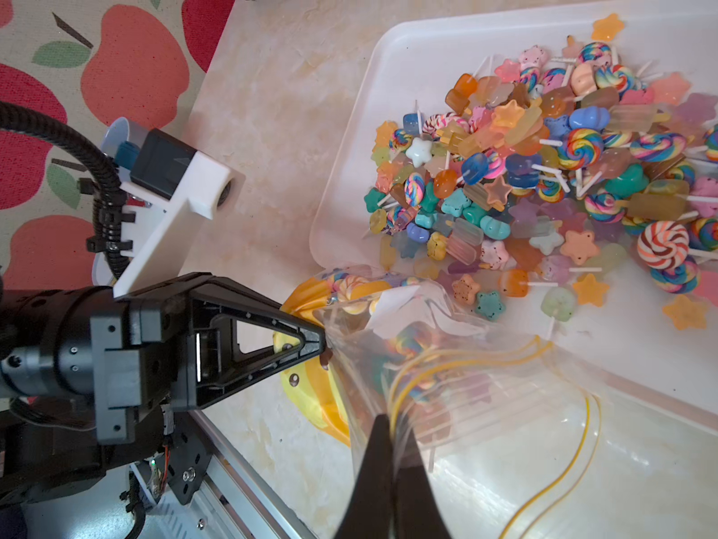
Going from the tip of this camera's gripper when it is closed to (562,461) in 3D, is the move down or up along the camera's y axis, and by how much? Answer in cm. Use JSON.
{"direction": "down", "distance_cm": 7.5}

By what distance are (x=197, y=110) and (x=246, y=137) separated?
6.56 inches

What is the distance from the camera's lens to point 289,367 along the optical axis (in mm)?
198

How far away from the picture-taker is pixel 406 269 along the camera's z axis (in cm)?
28.0

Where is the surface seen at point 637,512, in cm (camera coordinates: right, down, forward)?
(17.4, 14.2, 17.5)

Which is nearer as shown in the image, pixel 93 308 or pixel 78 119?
pixel 93 308

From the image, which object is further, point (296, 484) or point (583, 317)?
point (296, 484)

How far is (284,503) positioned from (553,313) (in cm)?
30.3

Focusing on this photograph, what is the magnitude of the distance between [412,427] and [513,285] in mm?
175

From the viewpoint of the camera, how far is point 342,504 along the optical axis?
282mm

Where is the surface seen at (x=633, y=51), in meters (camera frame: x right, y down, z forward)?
(0.215, -0.159, 0.210)

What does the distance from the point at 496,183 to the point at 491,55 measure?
0.466 feet

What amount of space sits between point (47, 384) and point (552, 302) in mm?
295

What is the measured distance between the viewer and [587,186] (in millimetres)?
188

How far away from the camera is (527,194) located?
21.6cm

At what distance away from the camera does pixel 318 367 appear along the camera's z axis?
0.21 meters

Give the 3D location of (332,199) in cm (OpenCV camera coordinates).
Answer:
(-2.8, -7.5, 34.7)

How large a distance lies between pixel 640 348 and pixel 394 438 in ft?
0.67

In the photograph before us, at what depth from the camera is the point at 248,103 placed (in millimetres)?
472

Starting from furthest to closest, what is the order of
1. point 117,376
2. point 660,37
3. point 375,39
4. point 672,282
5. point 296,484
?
point 375,39 > point 296,484 > point 660,37 > point 672,282 > point 117,376

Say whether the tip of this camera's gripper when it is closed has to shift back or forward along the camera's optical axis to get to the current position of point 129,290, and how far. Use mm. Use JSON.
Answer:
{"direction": "forward", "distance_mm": 77}

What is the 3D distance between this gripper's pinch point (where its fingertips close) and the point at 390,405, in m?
0.007

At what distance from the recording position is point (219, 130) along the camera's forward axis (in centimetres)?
50.1

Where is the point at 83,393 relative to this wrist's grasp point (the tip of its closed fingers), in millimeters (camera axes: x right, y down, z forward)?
(-141, 7, 65)

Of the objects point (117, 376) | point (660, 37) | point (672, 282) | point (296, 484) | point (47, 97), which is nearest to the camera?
point (117, 376)

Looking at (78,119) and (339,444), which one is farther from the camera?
(78,119)

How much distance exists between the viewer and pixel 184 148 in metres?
0.17
